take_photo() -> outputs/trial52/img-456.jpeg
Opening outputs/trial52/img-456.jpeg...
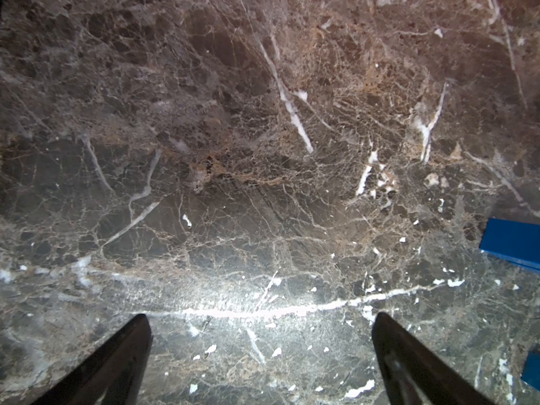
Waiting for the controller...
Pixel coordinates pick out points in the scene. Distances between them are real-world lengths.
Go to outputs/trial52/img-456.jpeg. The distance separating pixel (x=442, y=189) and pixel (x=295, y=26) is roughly 19 cm.
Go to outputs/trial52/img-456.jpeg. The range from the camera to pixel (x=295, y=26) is 17 cm.
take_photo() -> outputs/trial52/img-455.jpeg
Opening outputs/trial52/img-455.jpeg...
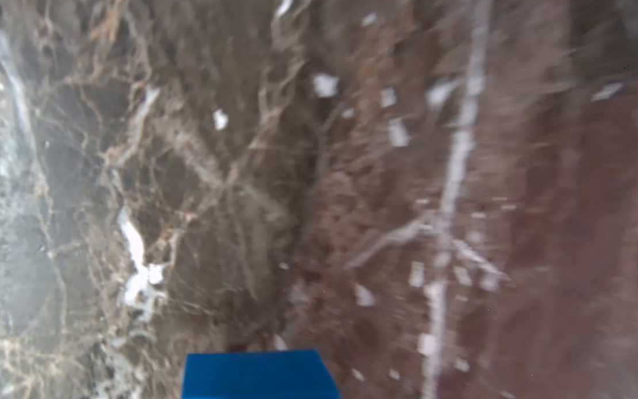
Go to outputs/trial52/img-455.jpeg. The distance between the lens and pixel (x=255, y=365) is 8 cm.
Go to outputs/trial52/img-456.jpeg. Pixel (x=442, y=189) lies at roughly 22 cm from the camera.
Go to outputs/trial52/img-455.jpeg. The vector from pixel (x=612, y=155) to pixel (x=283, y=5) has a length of 15 cm.
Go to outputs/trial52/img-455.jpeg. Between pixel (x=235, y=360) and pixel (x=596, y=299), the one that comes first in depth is pixel (x=235, y=360).
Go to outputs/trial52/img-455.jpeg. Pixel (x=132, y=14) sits 11 cm from the camera.
